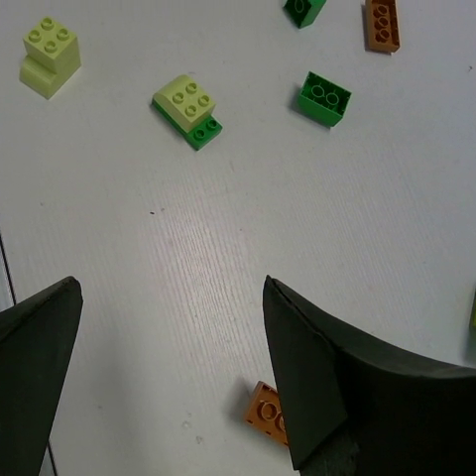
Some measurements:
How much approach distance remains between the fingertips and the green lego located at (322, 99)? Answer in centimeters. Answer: 26.9 cm.
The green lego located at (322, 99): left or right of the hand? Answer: Right.
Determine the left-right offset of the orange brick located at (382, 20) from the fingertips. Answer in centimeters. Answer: 22.0 cm right.
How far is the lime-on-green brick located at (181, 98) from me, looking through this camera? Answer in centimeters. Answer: 33.8 cm.
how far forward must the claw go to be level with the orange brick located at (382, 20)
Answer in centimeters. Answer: 38.2 cm.
